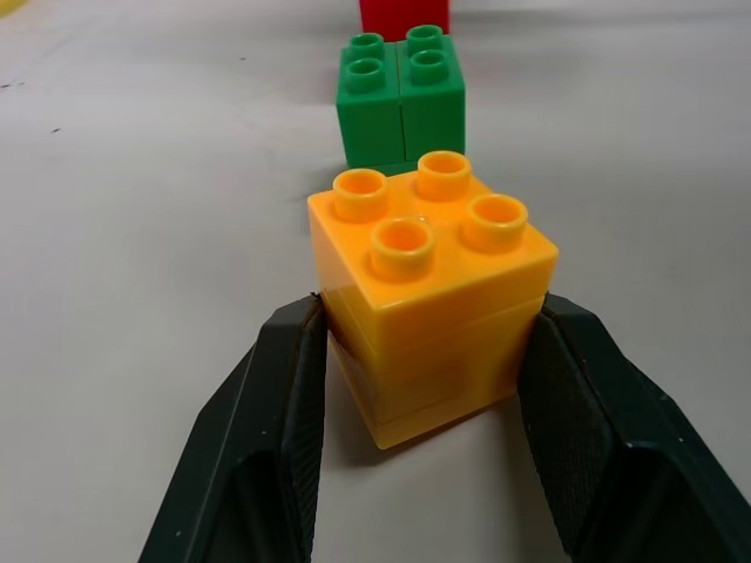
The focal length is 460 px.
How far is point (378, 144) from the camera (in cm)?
13.0
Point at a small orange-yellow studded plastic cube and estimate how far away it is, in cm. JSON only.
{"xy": [434, 264], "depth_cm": 7.4}
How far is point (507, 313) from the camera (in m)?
0.078
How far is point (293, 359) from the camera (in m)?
0.074
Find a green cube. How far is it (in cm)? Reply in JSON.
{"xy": [431, 82], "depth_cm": 12.2}
